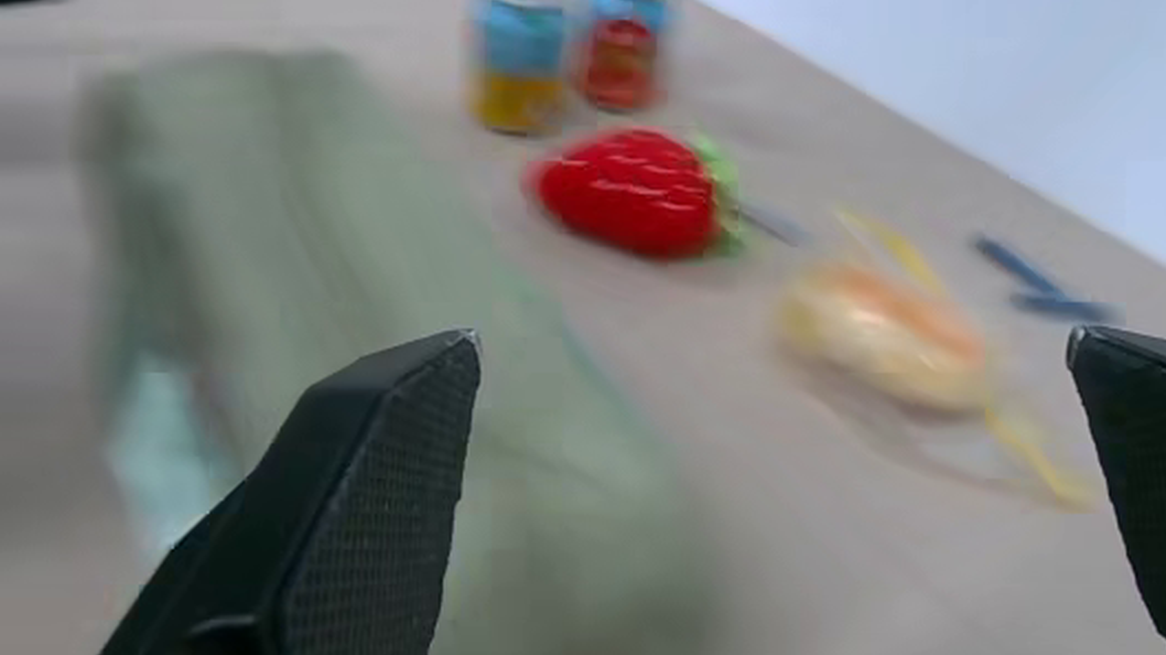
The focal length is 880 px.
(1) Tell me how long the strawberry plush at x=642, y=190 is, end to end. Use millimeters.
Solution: 111
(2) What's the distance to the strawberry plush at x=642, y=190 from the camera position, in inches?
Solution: 18.4
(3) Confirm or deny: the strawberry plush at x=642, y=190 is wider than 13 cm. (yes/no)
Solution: No.
